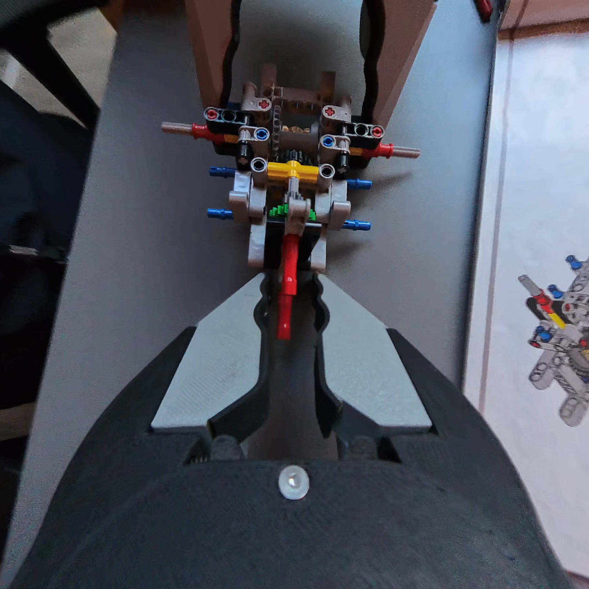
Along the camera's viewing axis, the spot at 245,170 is 5 inches out.
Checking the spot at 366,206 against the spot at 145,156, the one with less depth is the spot at 366,206.
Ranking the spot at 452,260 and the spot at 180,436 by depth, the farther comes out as the spot at 452,260.
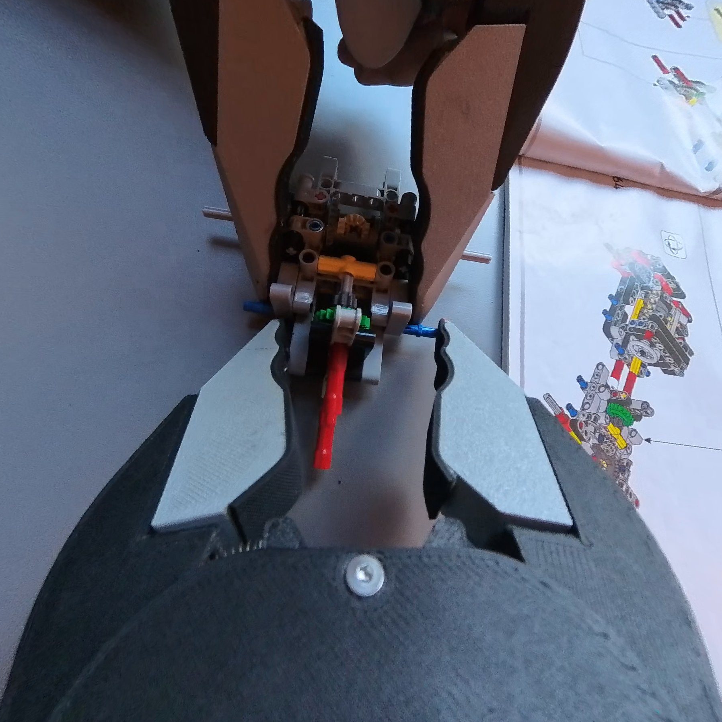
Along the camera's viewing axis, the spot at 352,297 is 5 inches out.
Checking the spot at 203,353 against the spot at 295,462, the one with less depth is the spot at 295,462.
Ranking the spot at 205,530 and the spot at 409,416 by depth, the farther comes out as the spot at 409,416.
